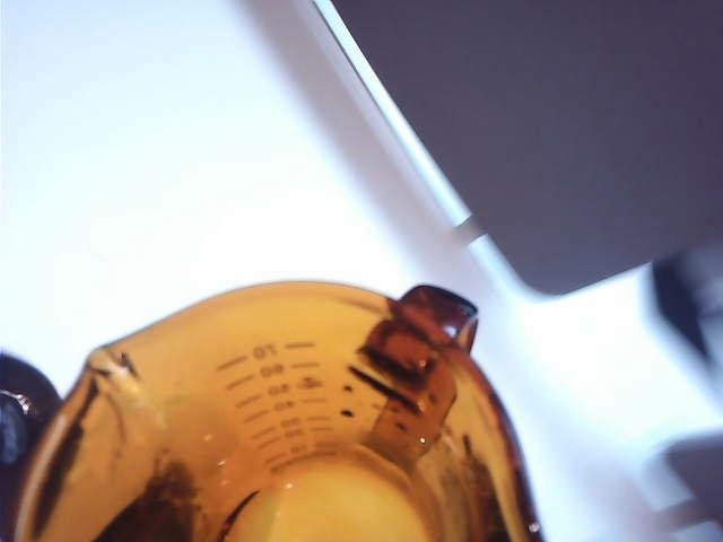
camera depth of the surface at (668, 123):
15 in
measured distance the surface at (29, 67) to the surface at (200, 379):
11 in
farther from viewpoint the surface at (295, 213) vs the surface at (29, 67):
the surface at (295, 213)
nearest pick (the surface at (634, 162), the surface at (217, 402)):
the surface at (217, 402)
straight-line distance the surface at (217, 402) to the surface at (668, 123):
16 in
